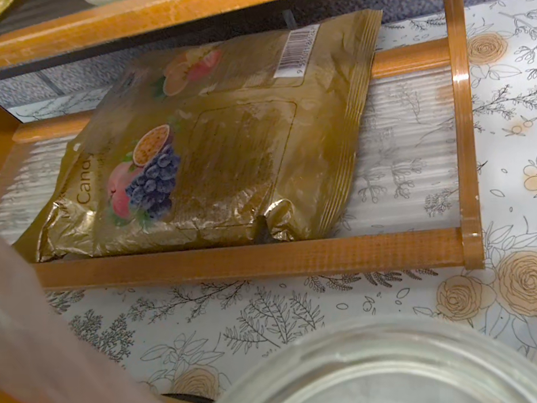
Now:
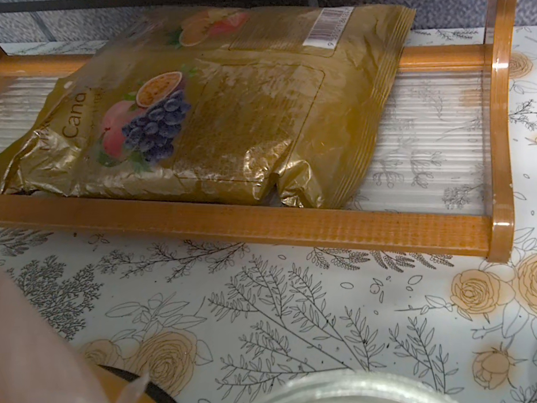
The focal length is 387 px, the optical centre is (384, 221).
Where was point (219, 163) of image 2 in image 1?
[212, 212]
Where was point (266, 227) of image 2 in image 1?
[263, 264]
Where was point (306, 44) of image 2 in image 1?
[277, 76]
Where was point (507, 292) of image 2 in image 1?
[488, 295]
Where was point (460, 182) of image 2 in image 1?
[440, 187]
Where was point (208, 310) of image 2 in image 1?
[225, 344]
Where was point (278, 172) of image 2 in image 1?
[264, 214]
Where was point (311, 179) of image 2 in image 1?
[295, 214]
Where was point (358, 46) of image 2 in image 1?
[327, 66]
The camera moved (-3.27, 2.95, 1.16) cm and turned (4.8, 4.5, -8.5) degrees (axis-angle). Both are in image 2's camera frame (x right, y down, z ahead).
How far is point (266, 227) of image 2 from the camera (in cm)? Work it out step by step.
In image 1: (263, 264)
Lens distortion: small
With the camera's turn undone = (263, 264) rotated by (-4.8, -4.5, 8.5) degrees = (219, 277)
Disparity in y = 277 - 227 = 50 px
Pixels from centre = 277 - 221 = 56 px
Depth = (focal length * move down - pixels from centre * move ahead) / disparity = (387 * 2.95 - 56 * 1.16) / 50 = (1141.65 - 64.96) / 50 = 1076.69 / 50 = 21.5 cm
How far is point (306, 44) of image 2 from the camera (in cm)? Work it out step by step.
In image 1: (277, 76)
Lens distortion: small, but non-square pixels can throw off triangulation
Depth by eye ~ 27.8 cm
